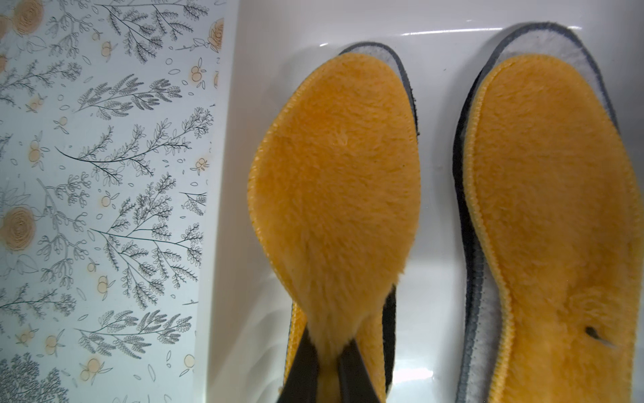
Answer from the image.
* **camera range to the grey insoles at (554, 42):** 13.9 centimetres
* **the spot at (414, 288) z-depth:** 15.4 centimetres
* **line length the grey insoles at (554, 42) to the spot at (191, 40):** 27.3 centimetres
* **how much farther the spot at (191, 40) is than the spot at (584, 131):** 8.1 centimetres
